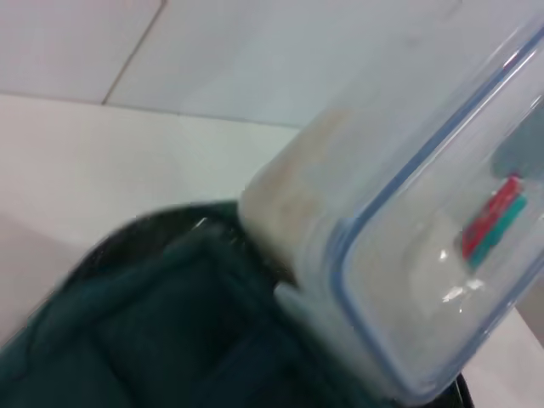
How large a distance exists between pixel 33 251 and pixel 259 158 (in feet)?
1.044

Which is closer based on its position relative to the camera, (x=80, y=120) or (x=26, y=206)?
(x=26, y=206)

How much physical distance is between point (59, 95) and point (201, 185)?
0.156 meters

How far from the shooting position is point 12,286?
348mm

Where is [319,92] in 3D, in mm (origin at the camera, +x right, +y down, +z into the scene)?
(68, -149, 675)

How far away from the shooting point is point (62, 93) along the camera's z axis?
0.468 meters

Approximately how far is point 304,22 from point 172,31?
0.480ft

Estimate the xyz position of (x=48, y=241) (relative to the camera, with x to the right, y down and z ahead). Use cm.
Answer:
(-16.1, 2.6, 38.5)

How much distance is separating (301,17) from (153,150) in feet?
0.655

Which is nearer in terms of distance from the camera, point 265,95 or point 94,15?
point 94,15

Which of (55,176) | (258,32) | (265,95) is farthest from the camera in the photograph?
(265,95)

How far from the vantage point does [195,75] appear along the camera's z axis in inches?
20.84

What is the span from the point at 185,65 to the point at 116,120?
8.6cm

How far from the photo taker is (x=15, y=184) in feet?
1.297

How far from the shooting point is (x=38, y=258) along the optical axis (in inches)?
14.64

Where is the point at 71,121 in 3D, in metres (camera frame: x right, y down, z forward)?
(-0.175, -0.077, 0.469)

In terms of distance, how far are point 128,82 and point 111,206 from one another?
0.128 meters

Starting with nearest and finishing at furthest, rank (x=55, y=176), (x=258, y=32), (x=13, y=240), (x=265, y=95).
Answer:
(x=13, y=240)
(x=55, y=176)
(x=258, y=32)
(x=265, y=95)

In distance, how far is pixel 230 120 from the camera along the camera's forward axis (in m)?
0.637

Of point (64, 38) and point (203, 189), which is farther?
point (203, 189)

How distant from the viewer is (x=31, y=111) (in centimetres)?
44.5

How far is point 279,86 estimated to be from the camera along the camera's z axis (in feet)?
2.029

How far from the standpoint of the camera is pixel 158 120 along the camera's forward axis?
0.550 m
